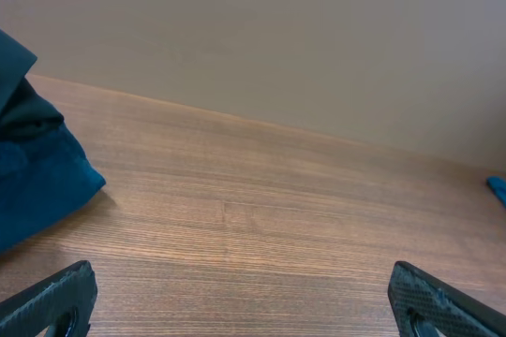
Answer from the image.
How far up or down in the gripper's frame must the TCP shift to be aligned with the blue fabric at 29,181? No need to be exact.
You'd move 49 mm down.
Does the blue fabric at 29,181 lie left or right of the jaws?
Left for the blue fabric at 29,181.
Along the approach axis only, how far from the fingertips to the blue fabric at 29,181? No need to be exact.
Around 154 mm to go.
